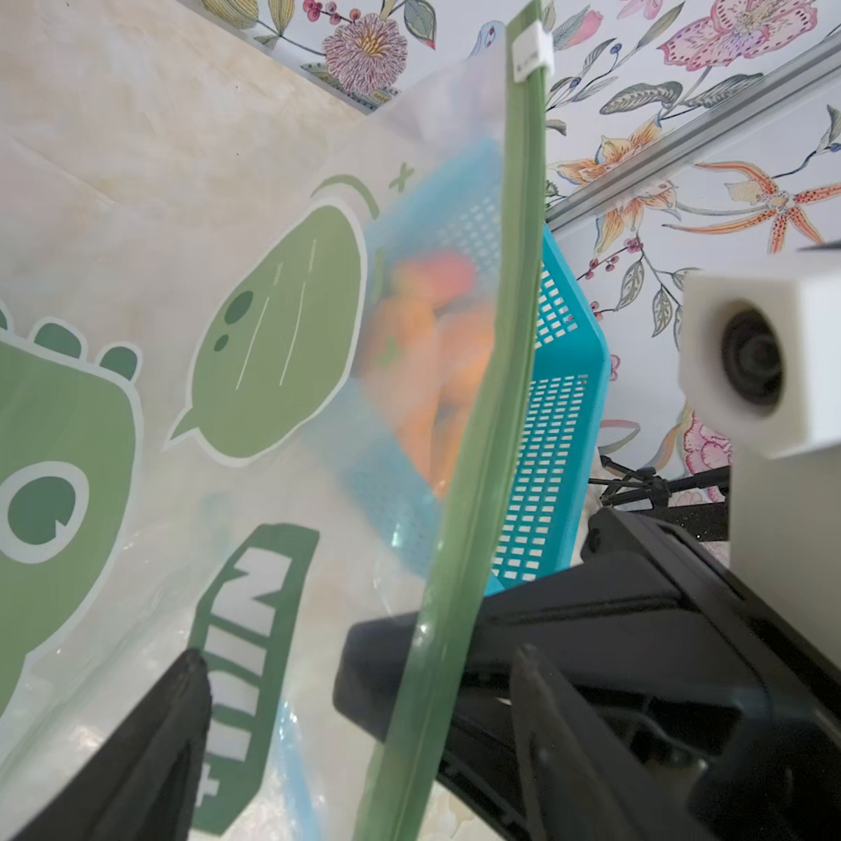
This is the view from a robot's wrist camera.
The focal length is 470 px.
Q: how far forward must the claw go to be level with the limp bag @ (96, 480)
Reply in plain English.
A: Close to 144 mm.
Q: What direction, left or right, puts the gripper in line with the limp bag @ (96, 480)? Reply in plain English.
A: That's left.
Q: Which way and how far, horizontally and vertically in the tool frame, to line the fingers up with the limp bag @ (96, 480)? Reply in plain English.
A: Shift 141 mm left and 55 mm down.
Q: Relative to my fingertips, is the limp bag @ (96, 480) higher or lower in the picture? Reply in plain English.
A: In the picture, the limp bag @ (96, 480) appears higher than the fingertips.
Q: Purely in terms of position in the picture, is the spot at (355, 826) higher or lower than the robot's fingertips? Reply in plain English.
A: In the picture, the spot at (355, 826) appears lower than the robot's fingertips.
